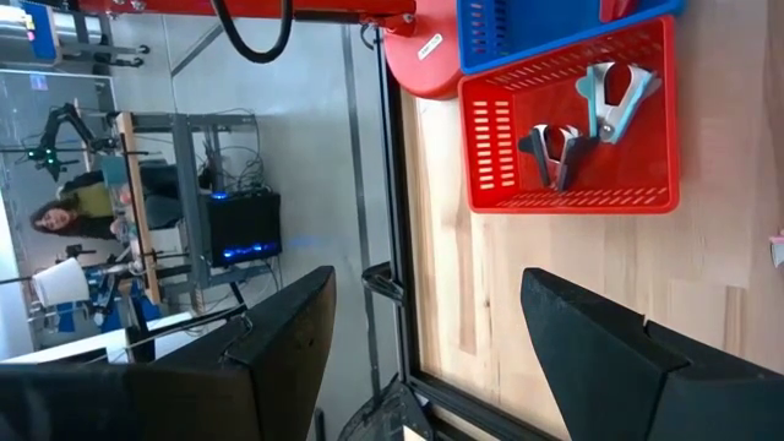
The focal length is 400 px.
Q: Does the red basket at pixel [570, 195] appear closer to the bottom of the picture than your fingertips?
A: no
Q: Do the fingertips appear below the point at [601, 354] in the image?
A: no
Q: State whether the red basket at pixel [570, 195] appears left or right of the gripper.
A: right
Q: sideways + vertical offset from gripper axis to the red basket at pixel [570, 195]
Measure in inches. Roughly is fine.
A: right by 5; down by 1
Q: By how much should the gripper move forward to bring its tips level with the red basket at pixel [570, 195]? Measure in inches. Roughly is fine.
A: 8
